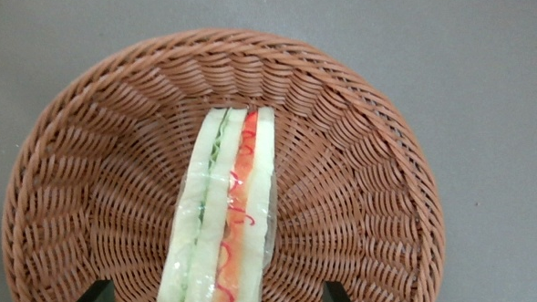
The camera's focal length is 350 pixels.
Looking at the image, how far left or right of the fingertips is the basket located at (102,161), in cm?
For the basket: 9.7 cm to the left.
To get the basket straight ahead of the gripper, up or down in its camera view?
Shift up, then it points at the basket.
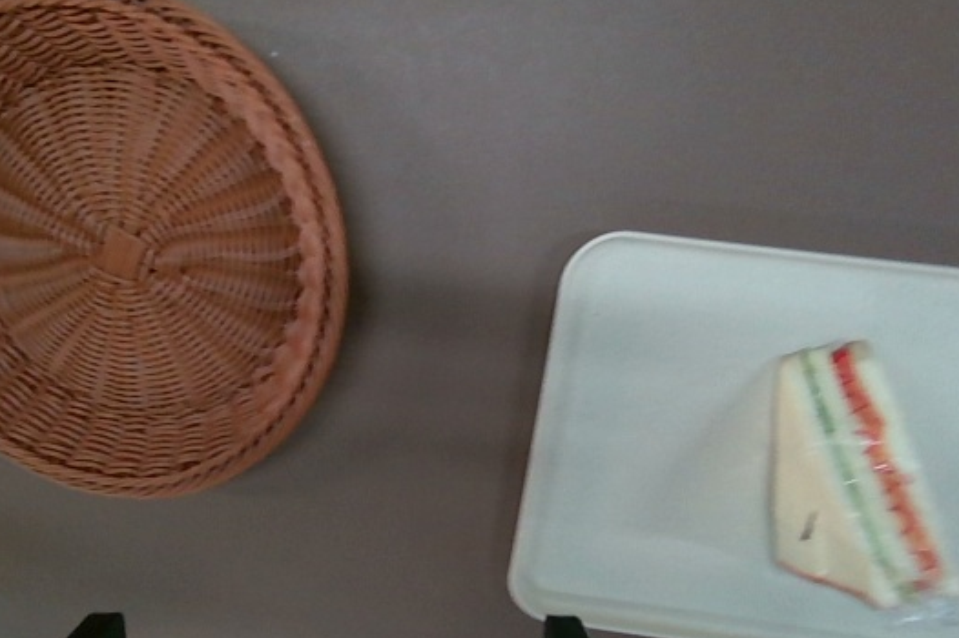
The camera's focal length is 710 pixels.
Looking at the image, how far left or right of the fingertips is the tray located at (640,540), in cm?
For the tray located at (640,540): 17.9 cm to the right.
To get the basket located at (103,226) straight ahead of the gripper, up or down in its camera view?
Shift up, then it points at the basket.
